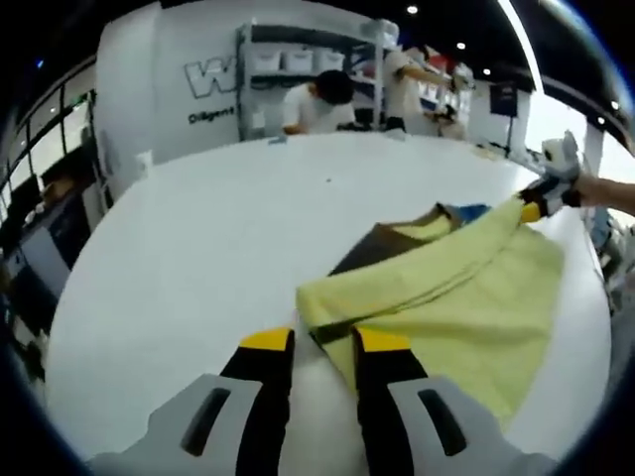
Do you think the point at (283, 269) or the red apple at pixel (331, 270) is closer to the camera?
No red apple in this image.
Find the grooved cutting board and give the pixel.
Can't see any grooved cutting board.
Where in the image do you see a white table, and how far from the camera (in m)?
(218, 258), 0.20 m
